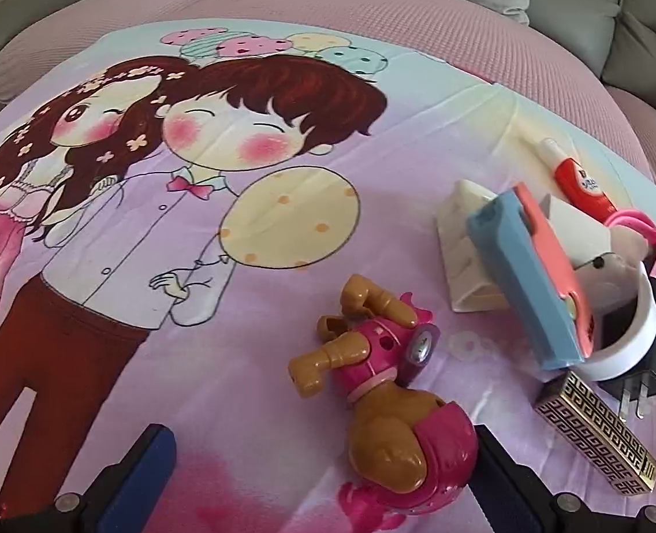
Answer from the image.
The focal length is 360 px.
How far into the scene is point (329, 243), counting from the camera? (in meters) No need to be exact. 0.16 meters.
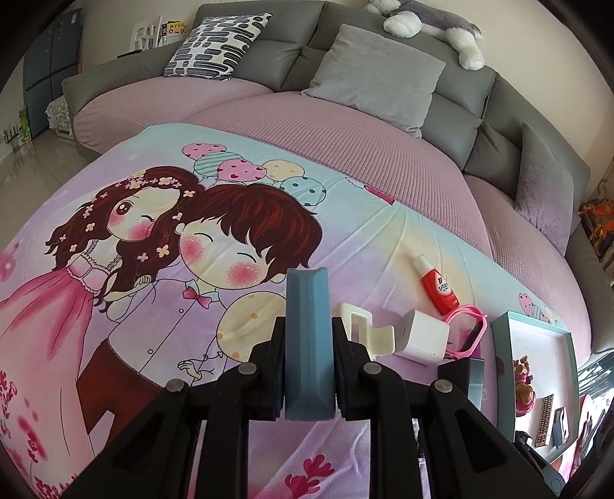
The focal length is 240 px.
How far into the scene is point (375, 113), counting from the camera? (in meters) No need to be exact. 0.59 meters.
